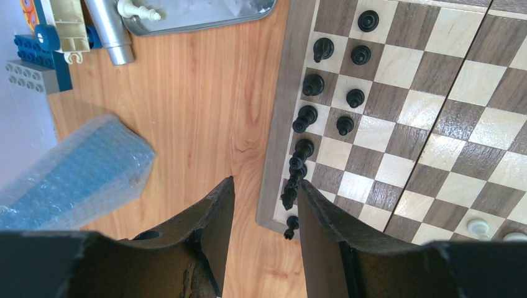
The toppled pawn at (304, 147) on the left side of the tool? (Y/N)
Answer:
N
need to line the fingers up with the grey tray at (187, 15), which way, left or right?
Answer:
Left
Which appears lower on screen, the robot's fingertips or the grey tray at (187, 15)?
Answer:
The robot's fingertips
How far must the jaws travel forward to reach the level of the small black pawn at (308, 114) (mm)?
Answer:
104 millimetres
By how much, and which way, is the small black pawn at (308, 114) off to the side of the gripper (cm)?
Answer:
3.8 centimetres to the right
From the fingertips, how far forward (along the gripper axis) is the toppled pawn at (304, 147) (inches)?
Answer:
3.5 inches
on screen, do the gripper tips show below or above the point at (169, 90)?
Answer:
Below
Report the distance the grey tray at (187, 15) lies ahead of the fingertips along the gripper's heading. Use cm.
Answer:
21.3 centimetres
